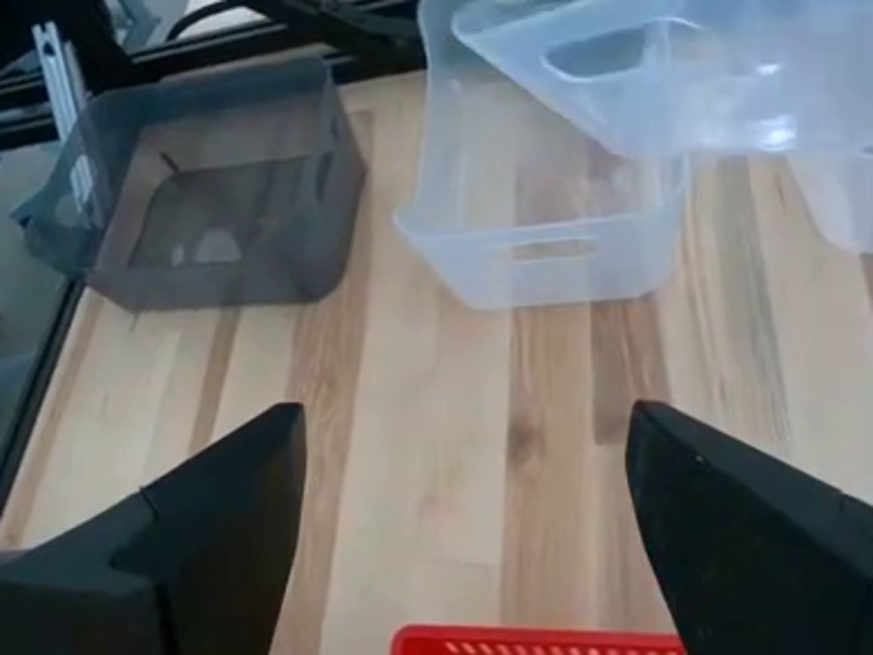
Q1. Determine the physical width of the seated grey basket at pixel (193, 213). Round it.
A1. It's about 23cm across.

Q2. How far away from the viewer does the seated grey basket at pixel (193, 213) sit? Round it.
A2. Close to 54cm.

